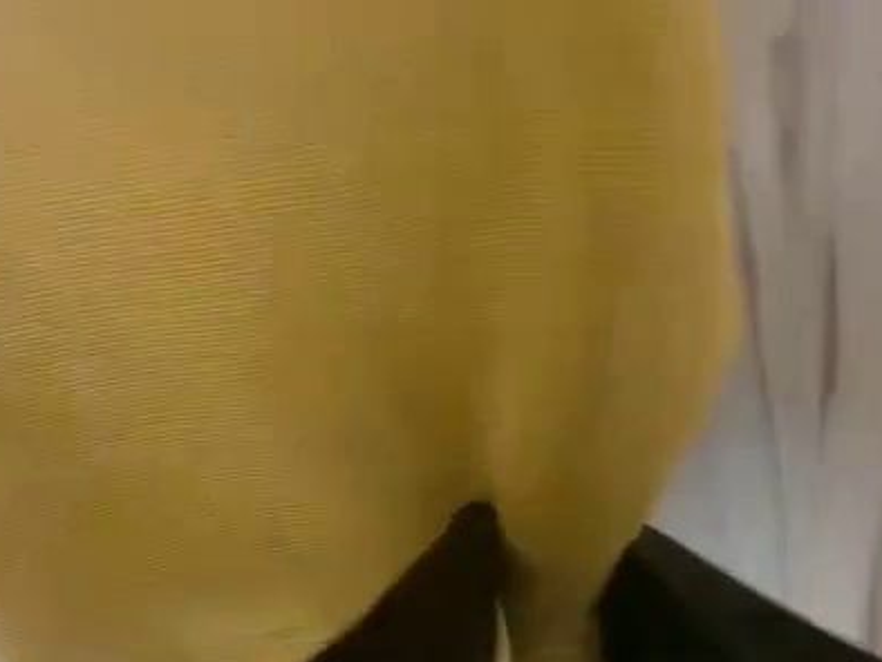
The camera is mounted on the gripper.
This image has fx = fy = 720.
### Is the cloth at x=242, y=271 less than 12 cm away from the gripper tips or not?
Yes

